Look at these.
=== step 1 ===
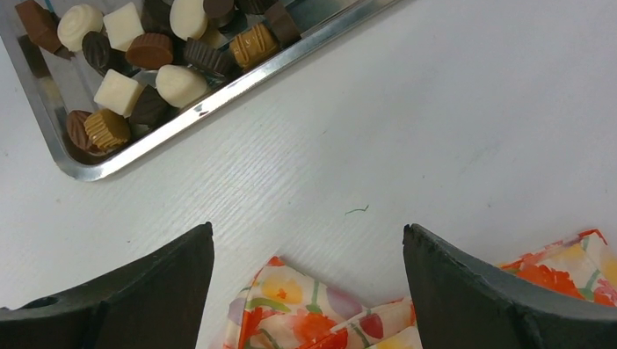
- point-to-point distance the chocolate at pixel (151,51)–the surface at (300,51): 4.2 inches.
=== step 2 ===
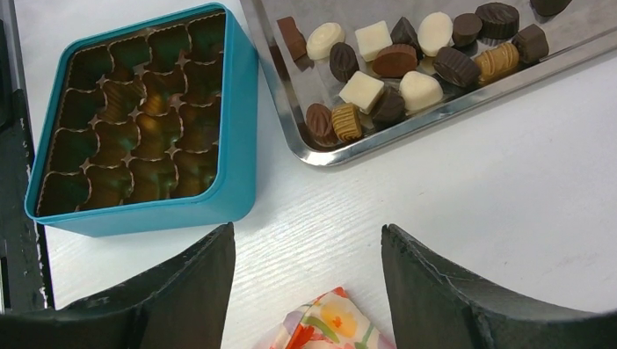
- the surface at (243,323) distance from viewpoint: 11.3 inches.
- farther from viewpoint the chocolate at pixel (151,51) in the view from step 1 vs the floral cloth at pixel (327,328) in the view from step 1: The chocolate.
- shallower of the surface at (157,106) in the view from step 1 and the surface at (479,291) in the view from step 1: The surface at (479,291) in the view from step 1.
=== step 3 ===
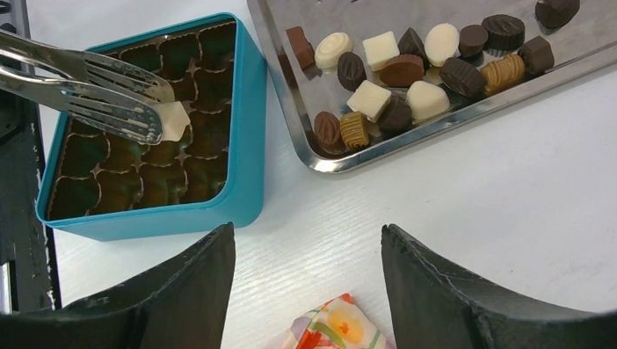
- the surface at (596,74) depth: 11.3 inches.
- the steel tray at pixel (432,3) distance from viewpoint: 13.9 inches.
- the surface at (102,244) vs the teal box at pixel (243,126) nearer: The teal box at pixel (243,126).
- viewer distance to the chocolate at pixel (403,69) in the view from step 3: 12.3 inches.
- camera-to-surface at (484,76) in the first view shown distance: 9.9 inches.
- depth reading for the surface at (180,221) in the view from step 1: 10.9 inches.
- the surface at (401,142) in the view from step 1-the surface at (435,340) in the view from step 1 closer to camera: The surface at (435,340) in the view from step 1.
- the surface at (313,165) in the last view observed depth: 12.3 inches.
